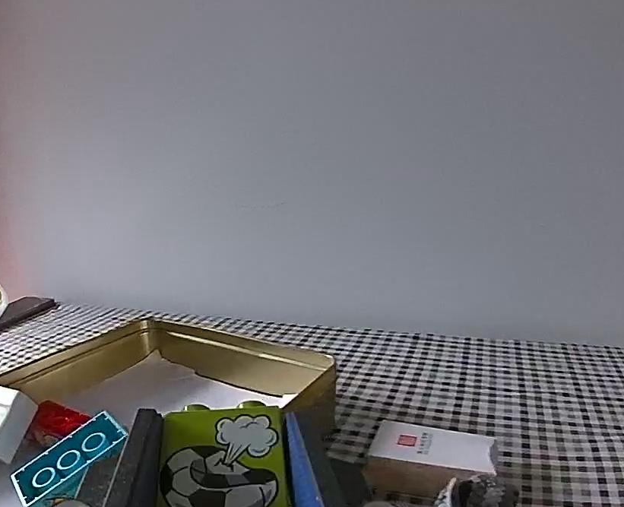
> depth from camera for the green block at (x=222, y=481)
~96 millimetres
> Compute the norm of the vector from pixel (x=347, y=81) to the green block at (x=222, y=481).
~446 millimetres
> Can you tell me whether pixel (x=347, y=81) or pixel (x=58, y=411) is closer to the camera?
Pixel (x=58, y=411)
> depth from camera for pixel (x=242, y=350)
~350 millimetres
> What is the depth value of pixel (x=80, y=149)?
~584 millimetres
